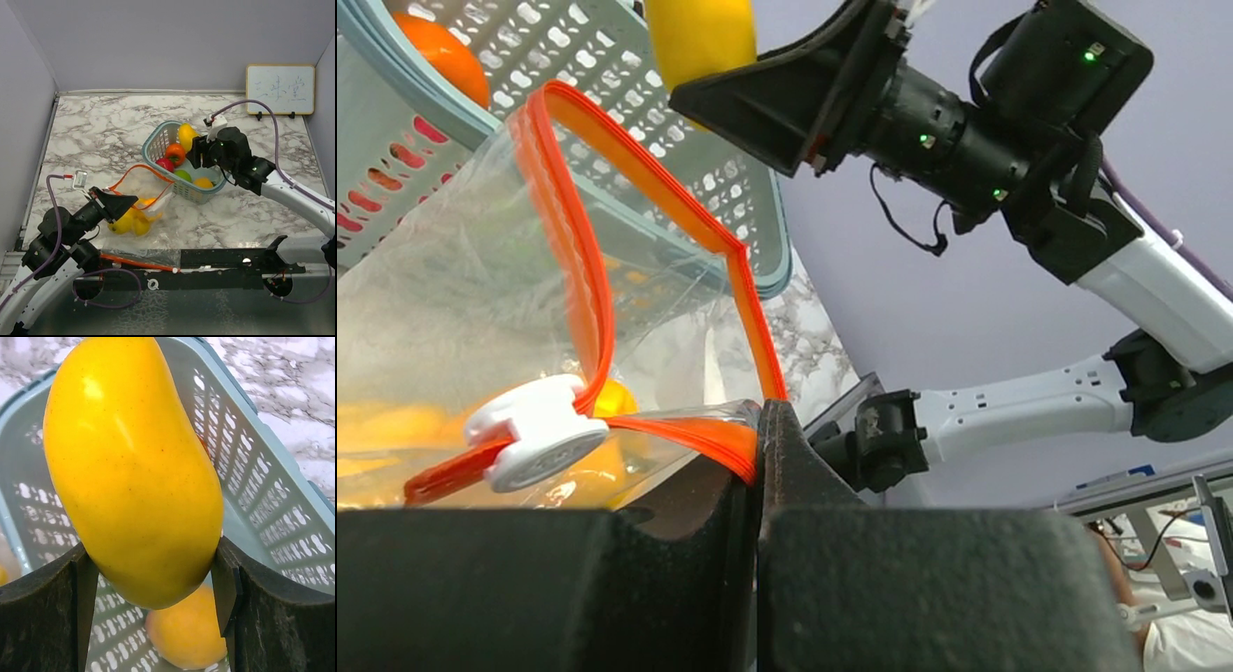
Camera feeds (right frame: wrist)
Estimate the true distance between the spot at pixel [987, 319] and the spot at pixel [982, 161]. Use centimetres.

52.9 centimetres

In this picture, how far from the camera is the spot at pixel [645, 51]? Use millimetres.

393 millimetres

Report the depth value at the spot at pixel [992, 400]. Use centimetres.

53.7 centimetres

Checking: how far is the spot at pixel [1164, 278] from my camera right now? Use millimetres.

381 millimetres

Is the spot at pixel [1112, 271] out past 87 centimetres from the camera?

nope

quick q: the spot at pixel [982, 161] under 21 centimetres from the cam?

nope

